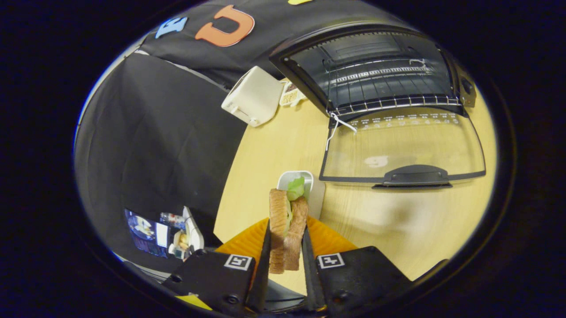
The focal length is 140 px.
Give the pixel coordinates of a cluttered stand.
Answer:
(183, 240)

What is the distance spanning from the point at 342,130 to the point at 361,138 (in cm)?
4.9

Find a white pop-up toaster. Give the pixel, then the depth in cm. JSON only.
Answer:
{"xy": [254, 95], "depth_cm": 36.5}

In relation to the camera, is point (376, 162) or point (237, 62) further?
point (237, 62)

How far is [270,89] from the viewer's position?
414 millimetres

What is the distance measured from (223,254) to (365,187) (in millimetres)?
204

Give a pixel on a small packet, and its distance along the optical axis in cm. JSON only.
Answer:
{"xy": [291, 93], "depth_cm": 41.5}

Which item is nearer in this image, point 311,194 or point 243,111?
point 311,194

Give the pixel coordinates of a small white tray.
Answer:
[309,179]

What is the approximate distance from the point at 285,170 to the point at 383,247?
10.16 inches

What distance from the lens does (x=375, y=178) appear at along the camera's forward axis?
15.9cm

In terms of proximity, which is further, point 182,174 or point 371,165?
point 182,174

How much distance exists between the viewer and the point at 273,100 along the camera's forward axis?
1.388 feet

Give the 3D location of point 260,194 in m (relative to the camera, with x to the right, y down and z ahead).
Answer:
(-0.064, 0.081, 0.338)

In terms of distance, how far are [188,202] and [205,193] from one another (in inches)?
4.97

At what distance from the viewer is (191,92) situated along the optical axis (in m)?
0.58

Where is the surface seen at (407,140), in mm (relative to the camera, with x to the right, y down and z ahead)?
(197, -45, 170)

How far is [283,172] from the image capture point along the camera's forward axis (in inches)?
12.58

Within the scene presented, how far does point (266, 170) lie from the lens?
0.36 meters

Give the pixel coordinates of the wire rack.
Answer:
[388,104]

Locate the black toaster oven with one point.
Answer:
[376, 70]

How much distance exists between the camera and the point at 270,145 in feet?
1.32

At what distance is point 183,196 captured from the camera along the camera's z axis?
641 millimetres
